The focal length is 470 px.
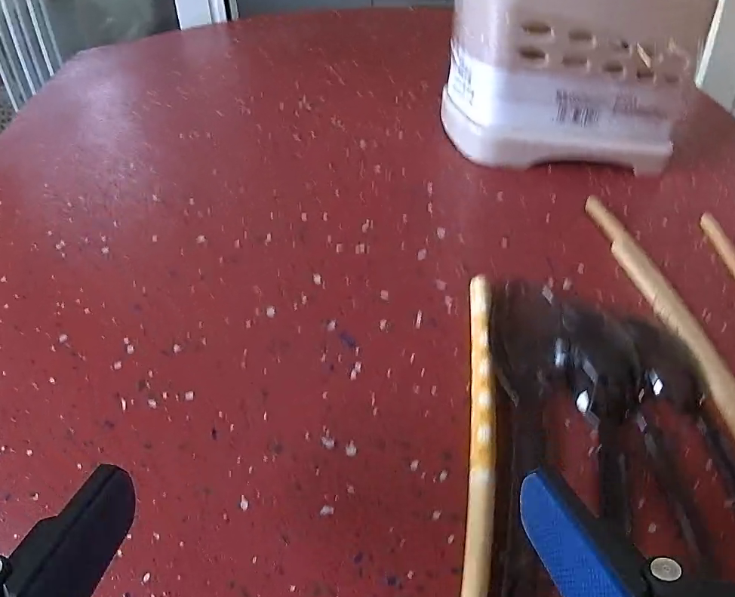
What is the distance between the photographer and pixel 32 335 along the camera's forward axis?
0.170 metres

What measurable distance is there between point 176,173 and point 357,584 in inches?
9.09

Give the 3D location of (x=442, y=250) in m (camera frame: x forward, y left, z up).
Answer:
(0.203, -0.033, 0.021)

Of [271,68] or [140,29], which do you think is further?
[140,29]

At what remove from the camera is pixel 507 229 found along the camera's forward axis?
21.4cm

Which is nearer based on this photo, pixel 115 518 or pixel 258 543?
pixel 115 518

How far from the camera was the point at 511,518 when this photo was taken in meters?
0.125

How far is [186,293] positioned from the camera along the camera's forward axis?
18.5 cm

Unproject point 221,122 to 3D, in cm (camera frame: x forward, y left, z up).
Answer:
(28.7, 9.5, 12.0)

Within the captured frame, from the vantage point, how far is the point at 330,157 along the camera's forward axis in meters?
0.253

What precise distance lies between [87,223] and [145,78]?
22.5cm

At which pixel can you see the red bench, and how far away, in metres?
(209, 271), 0.194 metres

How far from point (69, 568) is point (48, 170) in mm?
301

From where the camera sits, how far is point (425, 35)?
1.379 feet

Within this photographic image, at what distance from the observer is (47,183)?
0.253 metres

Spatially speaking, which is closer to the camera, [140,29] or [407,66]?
[407,66]

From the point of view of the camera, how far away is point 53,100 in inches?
14.27
